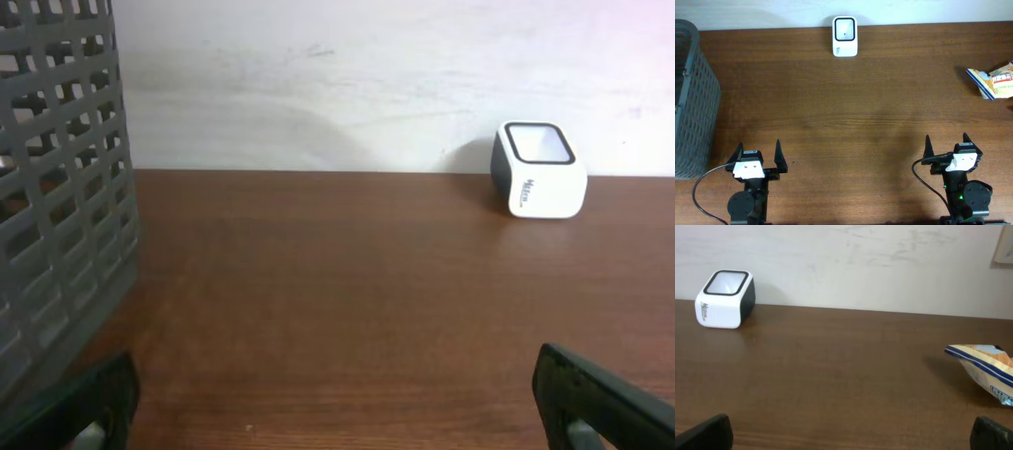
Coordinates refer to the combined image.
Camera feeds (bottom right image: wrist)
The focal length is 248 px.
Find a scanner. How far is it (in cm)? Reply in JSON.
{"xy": [725, 299], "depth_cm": 48.2}
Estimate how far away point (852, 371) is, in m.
0.406
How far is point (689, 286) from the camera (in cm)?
62.0
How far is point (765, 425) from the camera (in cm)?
30.1
